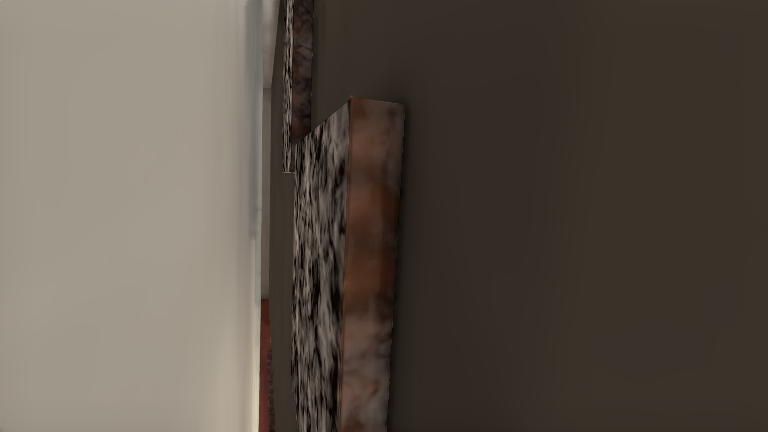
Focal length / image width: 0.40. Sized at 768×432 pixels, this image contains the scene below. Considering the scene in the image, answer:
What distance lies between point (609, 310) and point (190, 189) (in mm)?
117

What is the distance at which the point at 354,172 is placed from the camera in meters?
0.22

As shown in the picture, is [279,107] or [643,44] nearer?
[643,44]

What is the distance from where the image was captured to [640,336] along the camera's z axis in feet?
0.28

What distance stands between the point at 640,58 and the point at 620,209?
4.1cm

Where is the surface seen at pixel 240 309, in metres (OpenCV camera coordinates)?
(-0.114, 0.075, 0.257)

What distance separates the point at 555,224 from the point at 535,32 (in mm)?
72

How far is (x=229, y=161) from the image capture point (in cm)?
16.3

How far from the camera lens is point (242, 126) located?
26.1cm

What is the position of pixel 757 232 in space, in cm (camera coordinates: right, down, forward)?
(7.6, 0.3, 6.6)

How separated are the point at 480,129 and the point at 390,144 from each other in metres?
0.09

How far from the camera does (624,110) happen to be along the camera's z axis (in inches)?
3.54

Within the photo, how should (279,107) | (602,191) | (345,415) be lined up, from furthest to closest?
(279,107) → (345,415) → (602,191)

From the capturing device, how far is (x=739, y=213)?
0.07 metres

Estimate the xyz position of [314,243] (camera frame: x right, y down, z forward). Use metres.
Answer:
(-0.077, 0.031, 0.358)

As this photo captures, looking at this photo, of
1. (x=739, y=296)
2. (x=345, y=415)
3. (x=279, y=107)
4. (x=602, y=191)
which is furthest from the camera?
(x=279, y=107)

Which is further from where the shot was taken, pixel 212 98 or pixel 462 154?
pixel 462 154

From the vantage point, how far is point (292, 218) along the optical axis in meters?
1.09

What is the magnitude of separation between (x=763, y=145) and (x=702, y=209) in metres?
0.02

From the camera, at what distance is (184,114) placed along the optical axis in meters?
0.07

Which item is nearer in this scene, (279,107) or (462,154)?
(462,154)

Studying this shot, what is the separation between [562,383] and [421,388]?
114mm

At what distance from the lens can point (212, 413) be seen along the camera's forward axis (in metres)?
0.11
